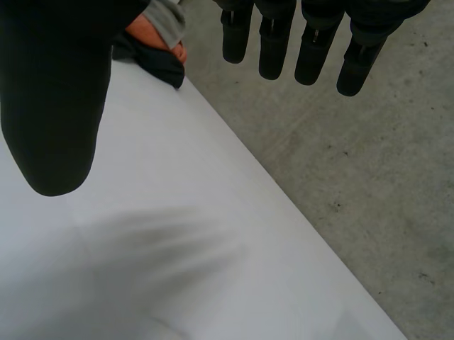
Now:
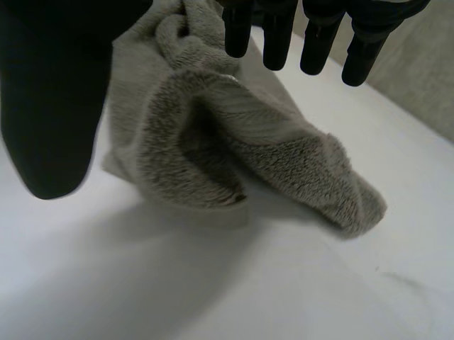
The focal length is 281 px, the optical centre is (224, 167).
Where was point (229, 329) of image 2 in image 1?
out of view
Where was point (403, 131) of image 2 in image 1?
[271, 206]
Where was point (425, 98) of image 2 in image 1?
[301, 185]
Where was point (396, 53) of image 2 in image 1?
[284, 142]
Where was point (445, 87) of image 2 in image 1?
[316, 179]
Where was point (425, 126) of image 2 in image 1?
[298, 210]
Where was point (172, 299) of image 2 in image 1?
out of view
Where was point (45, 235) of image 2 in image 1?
out of view
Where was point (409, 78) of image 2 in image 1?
[291, 165]
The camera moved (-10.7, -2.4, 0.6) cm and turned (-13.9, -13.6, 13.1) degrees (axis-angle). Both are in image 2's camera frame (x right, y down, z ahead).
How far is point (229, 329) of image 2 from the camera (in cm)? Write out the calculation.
In image 1: out of view, so can't triangulate
Depth ≈ 15.9 cm
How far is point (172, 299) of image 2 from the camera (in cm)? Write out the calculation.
In image 1: out of view, so can't triangulate
Depth ≈ 16.0 cm
